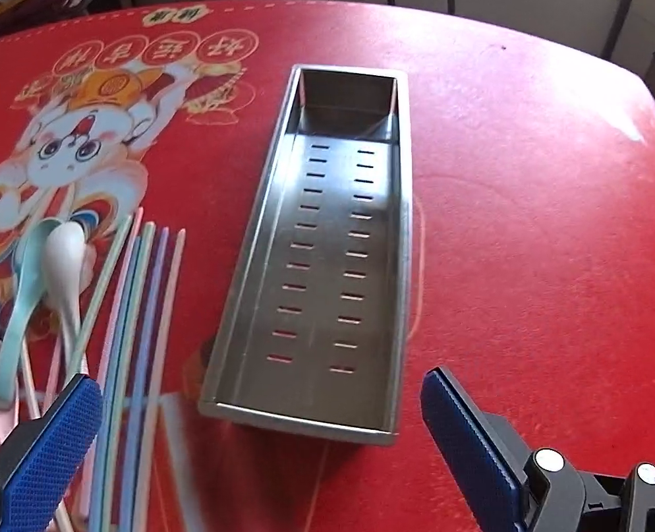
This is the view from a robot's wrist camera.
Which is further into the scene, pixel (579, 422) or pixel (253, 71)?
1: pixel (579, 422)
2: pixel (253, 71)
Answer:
2
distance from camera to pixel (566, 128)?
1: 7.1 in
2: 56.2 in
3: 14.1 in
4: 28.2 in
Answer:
3
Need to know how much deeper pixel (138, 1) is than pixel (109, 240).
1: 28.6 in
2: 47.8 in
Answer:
1
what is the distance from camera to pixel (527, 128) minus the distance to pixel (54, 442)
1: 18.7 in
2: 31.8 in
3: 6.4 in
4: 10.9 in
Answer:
4
